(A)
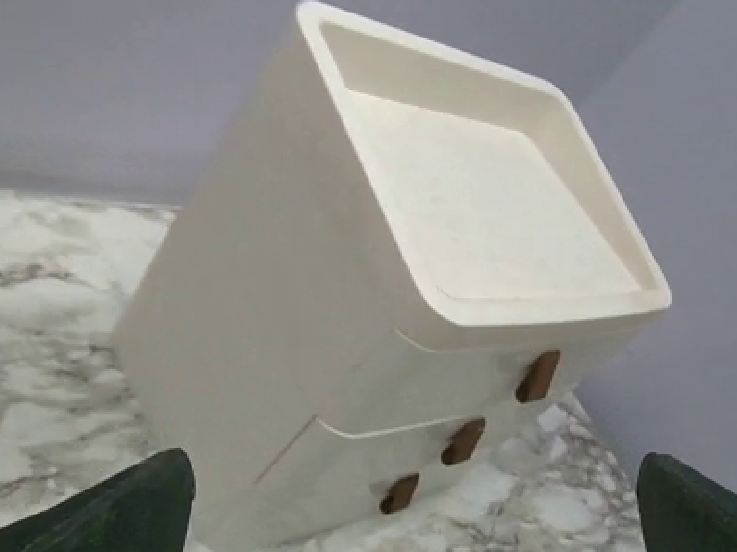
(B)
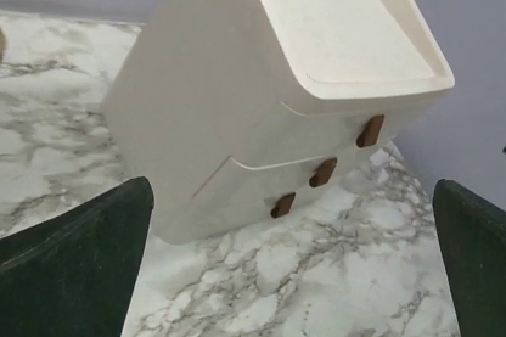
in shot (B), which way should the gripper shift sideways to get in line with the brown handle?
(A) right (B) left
(A) right
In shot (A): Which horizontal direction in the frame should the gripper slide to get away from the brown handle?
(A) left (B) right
(A) left
